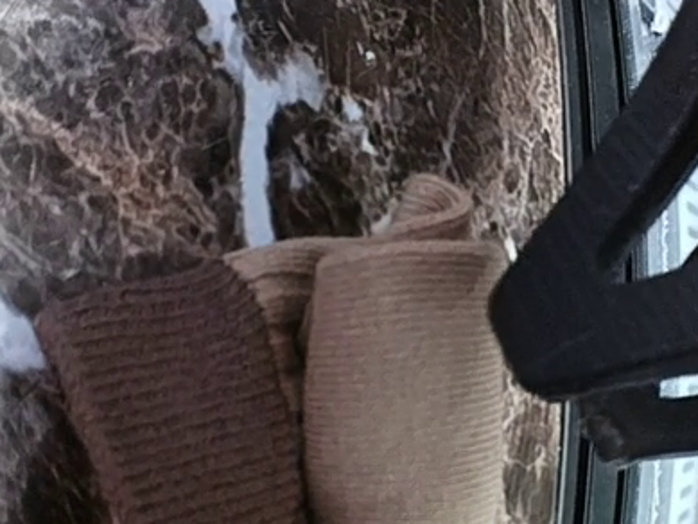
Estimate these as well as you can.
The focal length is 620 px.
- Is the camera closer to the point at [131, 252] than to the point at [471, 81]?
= yes
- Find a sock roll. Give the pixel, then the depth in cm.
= [395, 413], 7.6 cm
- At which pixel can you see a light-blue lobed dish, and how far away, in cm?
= not in frame
